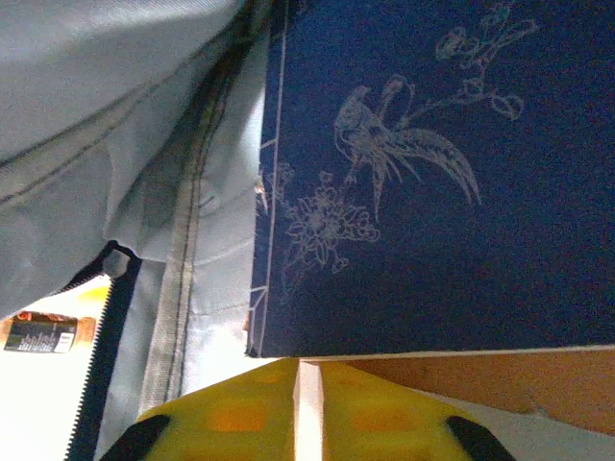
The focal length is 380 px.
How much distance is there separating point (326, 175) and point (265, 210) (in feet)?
0.075

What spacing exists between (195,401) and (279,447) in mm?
21

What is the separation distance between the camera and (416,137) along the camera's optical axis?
92 mm

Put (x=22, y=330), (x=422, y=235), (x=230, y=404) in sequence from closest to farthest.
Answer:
(x=230, y=404) → (x=422, y=235) → (x=22, y=330)

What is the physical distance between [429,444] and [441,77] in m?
0.079

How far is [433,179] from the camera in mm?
90

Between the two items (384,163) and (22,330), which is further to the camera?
(22,330)

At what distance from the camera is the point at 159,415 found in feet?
0.211

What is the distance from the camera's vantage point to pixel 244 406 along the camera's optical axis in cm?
7.1

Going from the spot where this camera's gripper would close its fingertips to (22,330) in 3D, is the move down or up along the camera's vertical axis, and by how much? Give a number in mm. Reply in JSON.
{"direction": "down", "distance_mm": 48}

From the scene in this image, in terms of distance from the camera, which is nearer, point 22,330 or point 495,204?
point 495,204

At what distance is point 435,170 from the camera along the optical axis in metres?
0.089

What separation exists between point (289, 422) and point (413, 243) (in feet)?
0.163

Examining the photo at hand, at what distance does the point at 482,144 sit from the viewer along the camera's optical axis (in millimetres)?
83

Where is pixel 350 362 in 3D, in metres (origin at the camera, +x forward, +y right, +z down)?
(0.099, 0.011, 0.034)

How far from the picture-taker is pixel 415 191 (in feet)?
0.305

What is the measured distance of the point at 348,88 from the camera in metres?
0.106

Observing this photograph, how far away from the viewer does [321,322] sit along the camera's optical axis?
0.099 m

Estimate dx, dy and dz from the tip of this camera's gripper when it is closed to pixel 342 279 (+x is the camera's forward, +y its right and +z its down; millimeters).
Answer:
(6, 9, -24)

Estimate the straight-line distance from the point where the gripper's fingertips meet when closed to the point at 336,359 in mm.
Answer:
8

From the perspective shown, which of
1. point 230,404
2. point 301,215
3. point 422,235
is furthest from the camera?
point 301,215

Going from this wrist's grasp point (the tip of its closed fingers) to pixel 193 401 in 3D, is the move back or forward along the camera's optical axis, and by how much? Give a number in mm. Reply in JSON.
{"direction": "back", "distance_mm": 24}

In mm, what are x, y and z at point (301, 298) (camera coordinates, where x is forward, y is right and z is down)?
(104, -2, 18)

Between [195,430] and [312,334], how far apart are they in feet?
0.144

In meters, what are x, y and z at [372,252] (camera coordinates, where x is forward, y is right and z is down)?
(0.097, 0.017, 0.005)

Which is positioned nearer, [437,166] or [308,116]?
[437,166]

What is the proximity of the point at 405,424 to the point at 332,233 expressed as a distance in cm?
5.2
